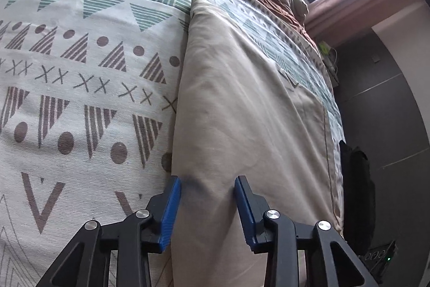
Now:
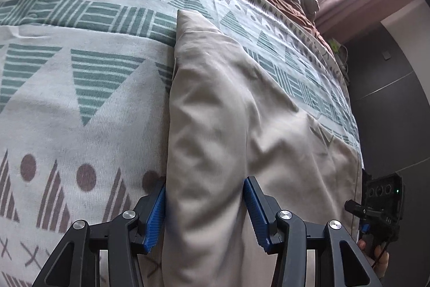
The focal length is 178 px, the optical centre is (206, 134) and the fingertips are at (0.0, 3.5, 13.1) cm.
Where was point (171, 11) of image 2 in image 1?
out of view
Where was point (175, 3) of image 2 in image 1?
out of view
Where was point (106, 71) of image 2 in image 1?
[151, 15]
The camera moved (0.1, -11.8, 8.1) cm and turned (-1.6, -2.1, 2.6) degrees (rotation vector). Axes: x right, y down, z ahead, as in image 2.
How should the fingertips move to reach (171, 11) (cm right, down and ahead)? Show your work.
Same point in image 1: out of view, so can't triangulate
Depth: about 17.7 cm
Right of the camera: about -4.3 cm
Down from the camera: about -15.1 cm
Offset = (right, down, depth) - fingertips = (-4.3, -15.1, 17.7) - (0.0, 3.5, 13.1) = (-4.3, -18.6, 4.6) cm
If I closed now, would that point be between the fingertips? no
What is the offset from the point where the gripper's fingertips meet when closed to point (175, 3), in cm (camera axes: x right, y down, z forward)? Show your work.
Same point in image 1: out of view, so can't triangulate
Depth: about 18.7 cm
Right of the camera: about -4.1 cm
Down from the camera: about -17.5 cm
Offset = (right, down, depth) - fingertips = (-4.1, -17.5, 18.7) - (0.0, 3.5, 13.1) = (-4.1, -21.0, 5.6) cm
If I closed now, would that point be between the fingertips? no
